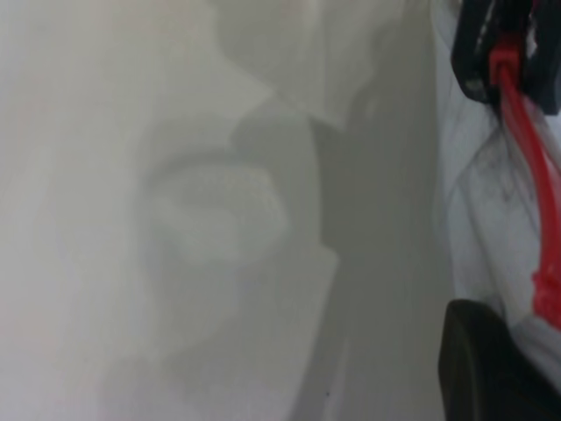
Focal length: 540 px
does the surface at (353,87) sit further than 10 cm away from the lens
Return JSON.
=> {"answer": true}
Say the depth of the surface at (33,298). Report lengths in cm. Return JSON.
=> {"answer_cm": 16.6}
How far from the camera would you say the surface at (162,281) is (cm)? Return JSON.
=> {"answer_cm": 17.7}
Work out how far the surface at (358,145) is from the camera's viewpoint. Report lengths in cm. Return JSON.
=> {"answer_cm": 20.2}
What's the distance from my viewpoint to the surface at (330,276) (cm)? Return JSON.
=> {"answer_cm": 17.9}
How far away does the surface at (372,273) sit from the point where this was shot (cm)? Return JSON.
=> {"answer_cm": 17.8}
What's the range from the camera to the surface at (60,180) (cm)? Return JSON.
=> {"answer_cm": 18.5}
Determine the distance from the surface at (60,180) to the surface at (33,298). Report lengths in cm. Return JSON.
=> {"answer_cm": 4.2}
